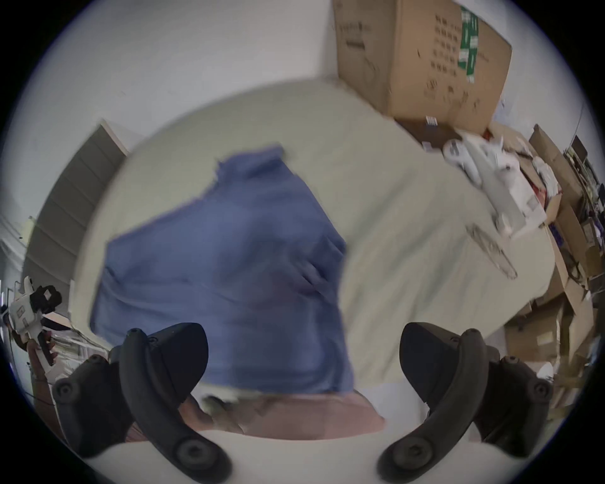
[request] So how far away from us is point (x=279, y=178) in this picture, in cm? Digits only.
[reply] 33.2
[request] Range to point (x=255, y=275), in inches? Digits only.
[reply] 10.1
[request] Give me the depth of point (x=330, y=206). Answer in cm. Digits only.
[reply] 29.4
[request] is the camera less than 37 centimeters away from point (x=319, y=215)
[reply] Yes
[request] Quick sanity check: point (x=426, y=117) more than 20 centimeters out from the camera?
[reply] Yes
